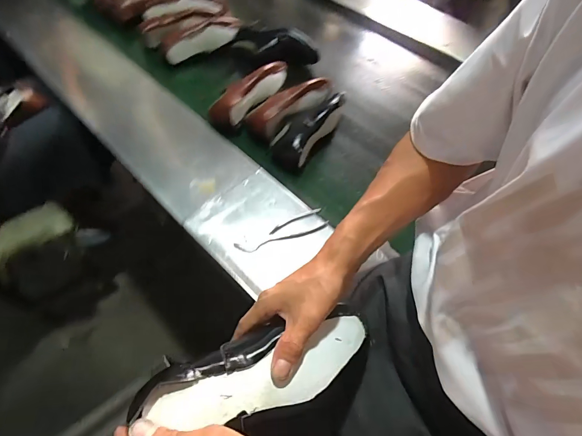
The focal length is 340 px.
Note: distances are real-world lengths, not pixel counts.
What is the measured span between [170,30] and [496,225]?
1100 millimetres

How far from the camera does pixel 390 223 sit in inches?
15.51

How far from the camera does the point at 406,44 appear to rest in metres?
1.100

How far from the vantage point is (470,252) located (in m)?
0.295

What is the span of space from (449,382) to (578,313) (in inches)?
5.73

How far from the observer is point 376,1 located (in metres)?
1.255

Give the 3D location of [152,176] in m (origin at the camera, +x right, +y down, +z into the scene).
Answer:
(-0.318, -0.096, 0.760)

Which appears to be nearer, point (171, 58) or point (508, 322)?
point (508, 322)

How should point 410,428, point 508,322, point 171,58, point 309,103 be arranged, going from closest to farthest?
point 508,322
point 410,428
point 309,103
point 171,58

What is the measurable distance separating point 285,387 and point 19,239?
92.0 cm

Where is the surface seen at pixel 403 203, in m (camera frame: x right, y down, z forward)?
(0.128, -0.017, 0.395)

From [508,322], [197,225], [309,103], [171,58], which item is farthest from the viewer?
[171,58]

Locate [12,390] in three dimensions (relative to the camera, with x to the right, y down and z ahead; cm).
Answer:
(-97.8, 60.3, 113.7)

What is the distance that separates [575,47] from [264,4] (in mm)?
1335

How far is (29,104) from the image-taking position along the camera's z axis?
34.01 inches

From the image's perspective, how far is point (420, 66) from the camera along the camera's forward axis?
108.8cm

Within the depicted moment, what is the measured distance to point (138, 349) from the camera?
1.265 meters

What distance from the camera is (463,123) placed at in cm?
33.7

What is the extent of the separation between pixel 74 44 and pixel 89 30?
0.252ft

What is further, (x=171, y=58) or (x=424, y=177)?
(x=171, y=58)

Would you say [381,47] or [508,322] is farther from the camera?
[381,47]

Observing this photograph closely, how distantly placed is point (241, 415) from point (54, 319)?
1.291m

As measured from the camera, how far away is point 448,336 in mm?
322
